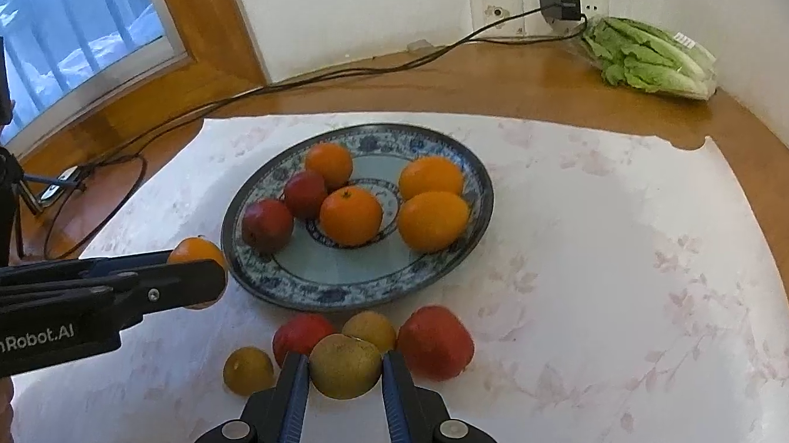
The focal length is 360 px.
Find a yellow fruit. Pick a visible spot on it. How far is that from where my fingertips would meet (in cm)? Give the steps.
Where the fingertips would meet: at (348, 368), depth ≈ 12.9 cm
Yellow fruit: at (367, 325), depth ≈ 15.8 cm
Forward = object depth − fingertip depth = 15.8 − 12.9 = 2.9 cm
Right of the fingertips ≈ 0.9 cm
Down from the fingertips ≈ -1.1 cm
Straight-line distance = √(forward² + right² + down²) = √(2.9² + 0.9² + (-1.1)²) = 3.2 cm
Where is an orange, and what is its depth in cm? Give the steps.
Position in the image: (351, 214)
Edges: (324, 232), (378, 201)
Size in pixels = √((378 − 324)² + (232 − 201)²) = 62 px
Actual size ≈ 3.6 cm
Distance from the camera = focal length × actual size ÷ size in pixels = 360 × 3.6 ÷ 62 = 20.9 cm
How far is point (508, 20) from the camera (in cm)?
42.4
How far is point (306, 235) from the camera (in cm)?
23.2
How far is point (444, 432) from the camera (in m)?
0.08
